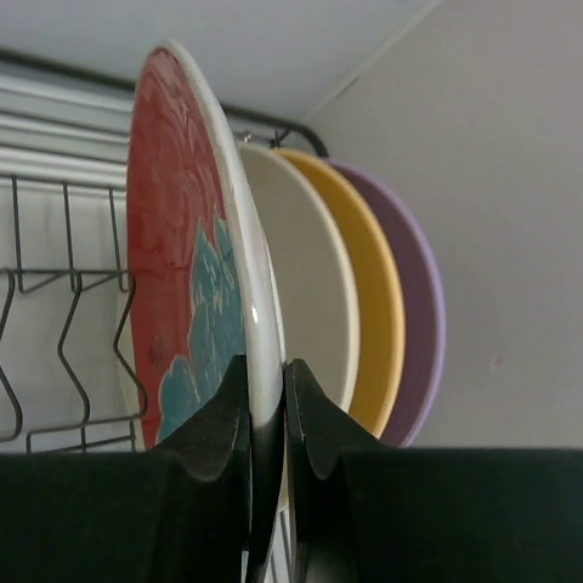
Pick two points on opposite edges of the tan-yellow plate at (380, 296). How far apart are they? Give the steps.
True size: about 11.8 cm
Edge pixels: (324, 163), (391, 409)
Size in pixels = sqrt((391 - 324)^2 + (409 - 163)^2) = 255 px
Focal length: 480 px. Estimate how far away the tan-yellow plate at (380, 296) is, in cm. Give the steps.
Distance from the camera = focal length * true size / size in pixels = 480 * 11.8 / 255 = 22.2 cm
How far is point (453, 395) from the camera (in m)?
0.38
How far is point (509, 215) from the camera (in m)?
0.34
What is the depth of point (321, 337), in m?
0.20
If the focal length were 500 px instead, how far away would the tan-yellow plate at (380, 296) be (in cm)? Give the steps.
Distance from the camera = focal length * true size / size in pixels = 500 * 11.8 / 255 = 23.1 cm
